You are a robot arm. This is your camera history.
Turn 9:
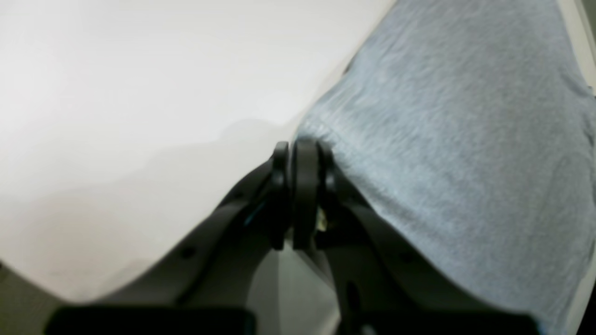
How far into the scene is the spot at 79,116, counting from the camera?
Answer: around 11.9 cm
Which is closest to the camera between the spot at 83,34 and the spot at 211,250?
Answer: the spot at 211,250
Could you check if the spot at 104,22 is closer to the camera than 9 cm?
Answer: no
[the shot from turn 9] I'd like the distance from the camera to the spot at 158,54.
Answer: around 13.1 cm
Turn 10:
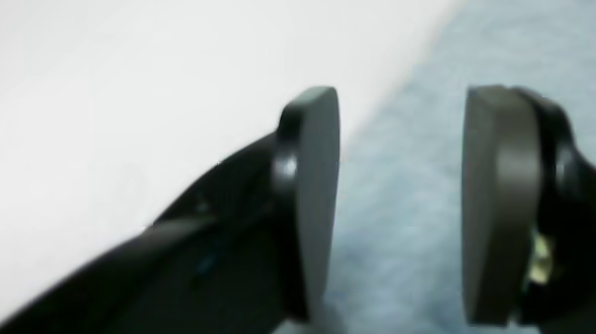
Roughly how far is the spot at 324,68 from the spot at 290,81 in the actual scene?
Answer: around 1.6 cm
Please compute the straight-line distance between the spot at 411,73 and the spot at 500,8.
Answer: around 5.9 cm
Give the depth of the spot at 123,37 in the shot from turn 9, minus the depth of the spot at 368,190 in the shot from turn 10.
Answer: -10.8 cm
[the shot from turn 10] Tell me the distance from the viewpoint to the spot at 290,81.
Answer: around 23.1 cm
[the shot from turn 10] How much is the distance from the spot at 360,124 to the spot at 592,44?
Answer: around 13.0 cm
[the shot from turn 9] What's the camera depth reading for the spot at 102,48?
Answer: around 12.1 cm
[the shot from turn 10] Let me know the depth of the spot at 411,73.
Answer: around 24.0 cm
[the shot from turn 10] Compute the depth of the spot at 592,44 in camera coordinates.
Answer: around 25.3 cm
